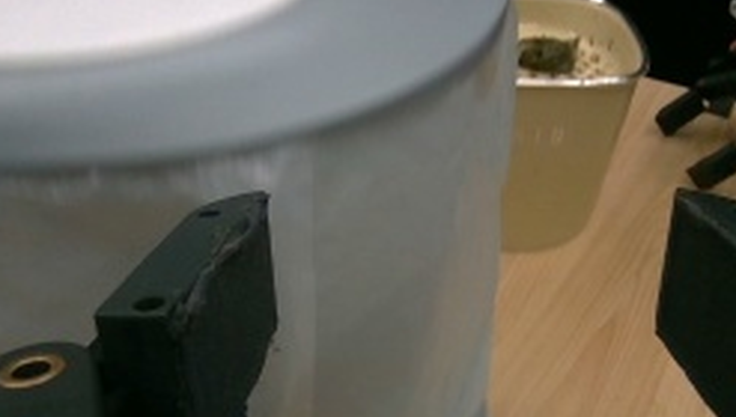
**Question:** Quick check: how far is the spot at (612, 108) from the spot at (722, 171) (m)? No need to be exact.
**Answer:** Approximately 0.16 m

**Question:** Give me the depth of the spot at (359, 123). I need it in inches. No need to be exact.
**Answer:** Approximately 4 in

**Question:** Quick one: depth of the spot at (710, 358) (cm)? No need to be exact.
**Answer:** Approximately 9 cm

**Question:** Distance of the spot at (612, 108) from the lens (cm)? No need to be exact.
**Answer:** Approximately 37 cm

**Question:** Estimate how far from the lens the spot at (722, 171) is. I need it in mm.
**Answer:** Approximately 467 mm

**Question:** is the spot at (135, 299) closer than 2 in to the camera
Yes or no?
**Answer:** No

